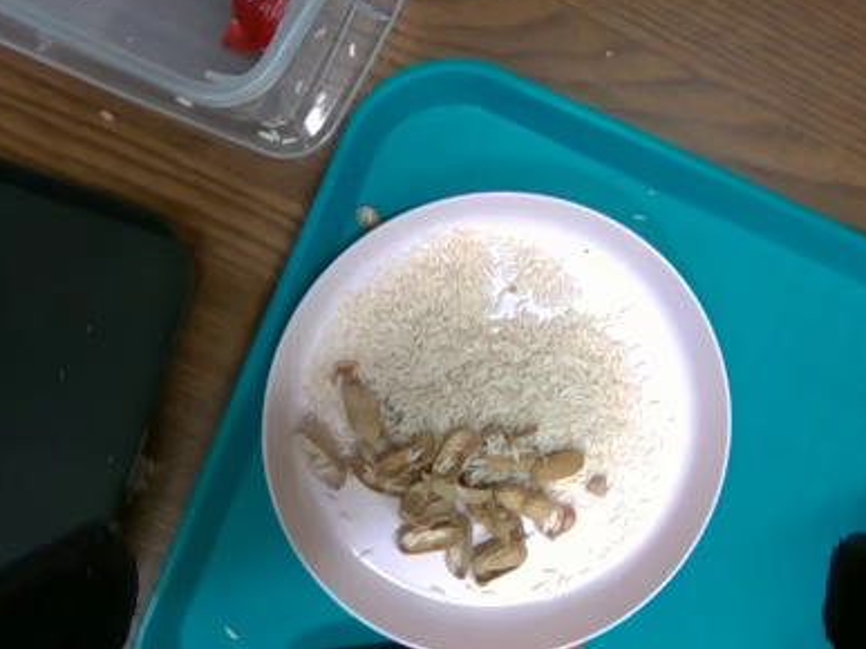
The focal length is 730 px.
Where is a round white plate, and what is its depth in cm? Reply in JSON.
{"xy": [509, 623], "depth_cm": 29.8}
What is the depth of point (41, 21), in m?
0.274
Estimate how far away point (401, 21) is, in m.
0.297
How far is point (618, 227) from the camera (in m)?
0.292
